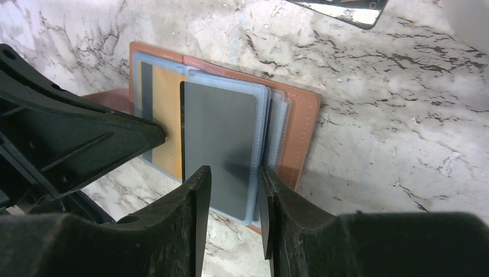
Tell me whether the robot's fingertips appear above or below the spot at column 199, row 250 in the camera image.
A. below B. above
B
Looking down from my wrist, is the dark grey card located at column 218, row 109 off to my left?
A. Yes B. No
A
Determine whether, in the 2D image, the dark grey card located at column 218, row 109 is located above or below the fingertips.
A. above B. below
A
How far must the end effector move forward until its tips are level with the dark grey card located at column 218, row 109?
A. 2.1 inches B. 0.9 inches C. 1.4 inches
C
